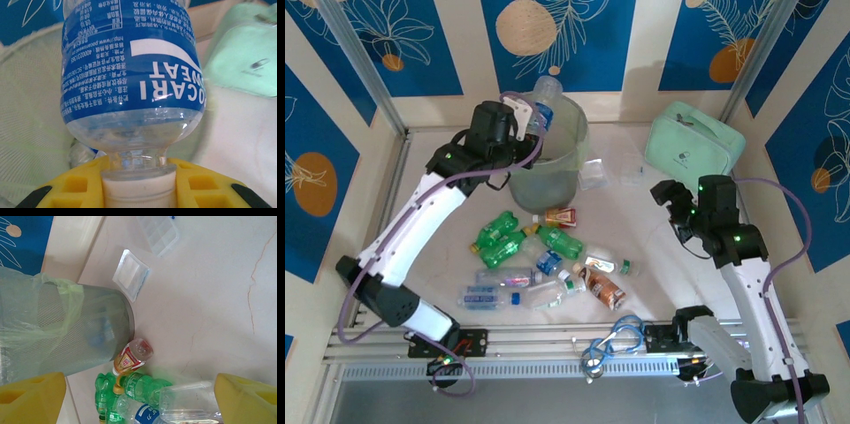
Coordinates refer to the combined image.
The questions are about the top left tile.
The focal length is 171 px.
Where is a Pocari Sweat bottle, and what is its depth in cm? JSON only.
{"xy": [129, 82], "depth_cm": 6.0}
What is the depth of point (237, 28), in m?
0.381
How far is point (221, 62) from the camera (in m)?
0.470
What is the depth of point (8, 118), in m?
0.213
